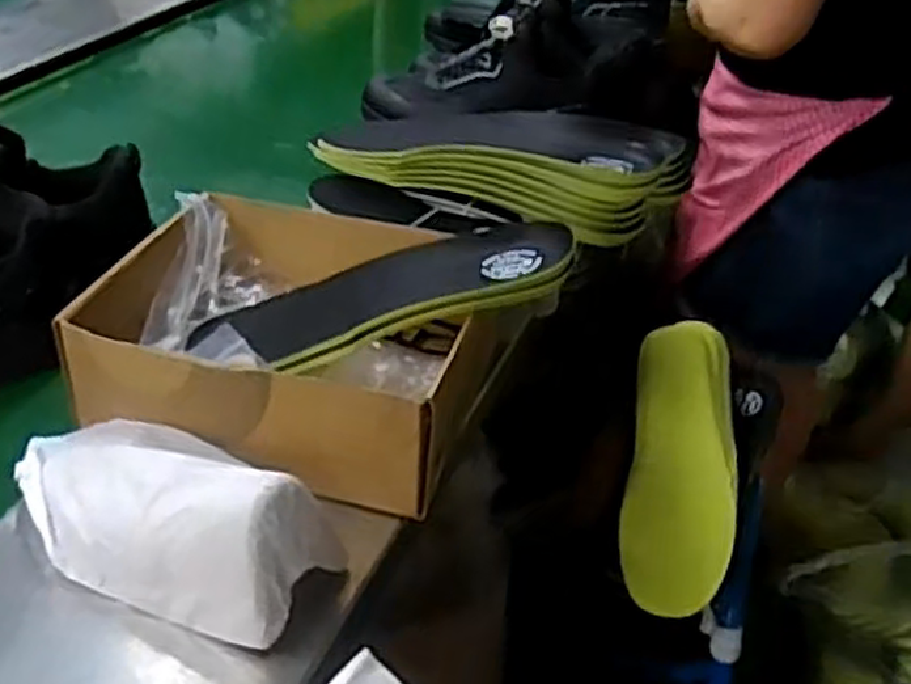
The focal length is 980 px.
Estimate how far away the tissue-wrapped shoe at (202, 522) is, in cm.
59.5
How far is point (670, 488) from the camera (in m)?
0.958
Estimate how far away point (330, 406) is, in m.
0.666
